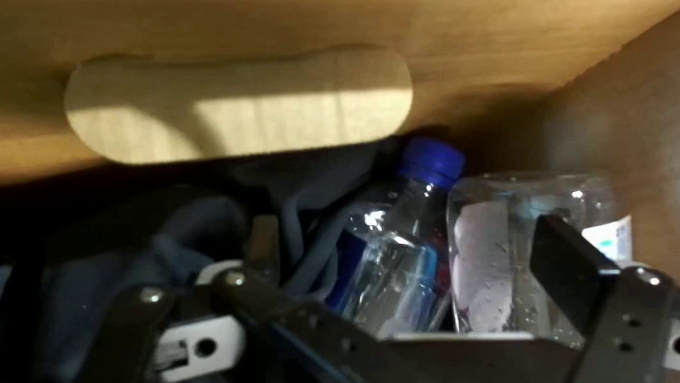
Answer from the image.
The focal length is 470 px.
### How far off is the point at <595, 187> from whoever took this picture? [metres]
It's roughly 0.195 m from the lens.

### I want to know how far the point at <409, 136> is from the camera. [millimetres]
About 244 mm from the camera.

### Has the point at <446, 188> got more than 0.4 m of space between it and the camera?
nope

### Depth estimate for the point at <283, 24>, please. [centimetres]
Close to 12.4 cm.

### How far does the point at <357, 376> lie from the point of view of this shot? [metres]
Close to 0.078 m.

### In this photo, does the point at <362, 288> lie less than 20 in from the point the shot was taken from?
yep

